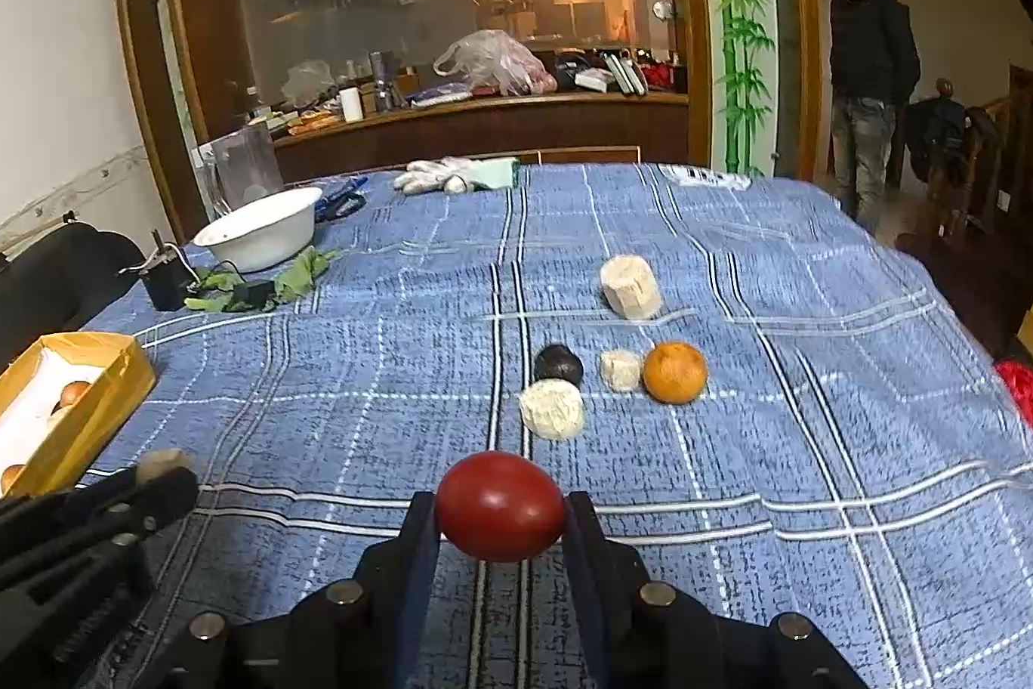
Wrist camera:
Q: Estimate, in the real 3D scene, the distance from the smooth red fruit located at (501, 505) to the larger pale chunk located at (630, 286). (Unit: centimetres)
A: 19.6 cm
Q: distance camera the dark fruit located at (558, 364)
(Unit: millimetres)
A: 227 mm
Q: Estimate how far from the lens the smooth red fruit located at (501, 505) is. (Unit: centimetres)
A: 10.4 cm
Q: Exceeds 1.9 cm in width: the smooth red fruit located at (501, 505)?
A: yes
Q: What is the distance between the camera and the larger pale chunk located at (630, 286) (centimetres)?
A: 26.2 cm
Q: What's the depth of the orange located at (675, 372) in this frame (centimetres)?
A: 20.5 cm
